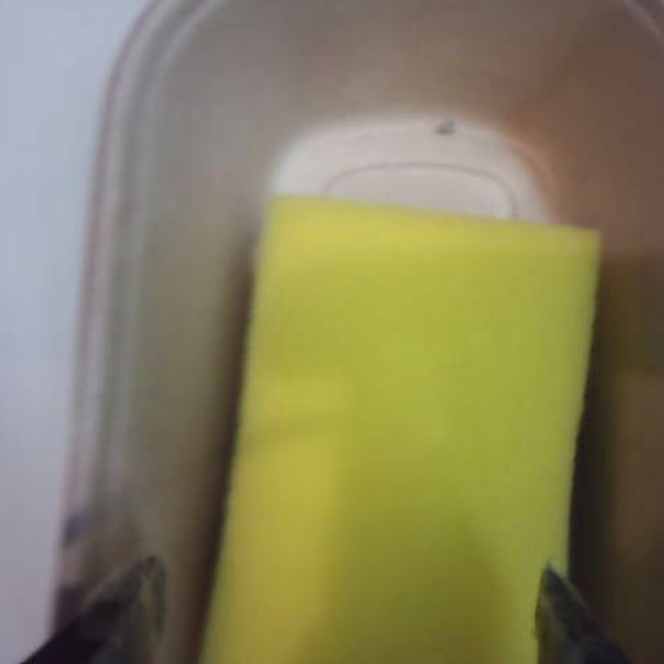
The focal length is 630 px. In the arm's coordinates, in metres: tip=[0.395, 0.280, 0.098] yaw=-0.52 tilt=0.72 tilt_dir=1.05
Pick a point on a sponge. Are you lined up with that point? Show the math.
Sponge: pixel (418, 345)
Spot straight below the gripper: (361, 549)
Offset right in the picture ≈ 0.009 m
Offset up in the picture ≈ 0.039 m
Picture right, in the arm's axes = (cos(yaw), sin(yaw)) = (cos(-0.52), sin(-0.52)) = (0.868, -0.497)
Picture up, in the arm's axes = (-sin(yaw), cos(yaw)) = (0.497, 0.868)
Move = offset right × picture right + offset up × picture up = 0.009 × (0.868, -0.497) + 0.039 × (0.497, 0.868) = (0.027, 0.029) m
Target = tip + move = (0.395, 0.280) + (0.027, 0.029) = (0.422, 0.309) m
Distance to move = √(0.027² + 0.029²) = 0.040 m
Lined up (within 0.02 m)? 0.040 ≥ 0.02, so no
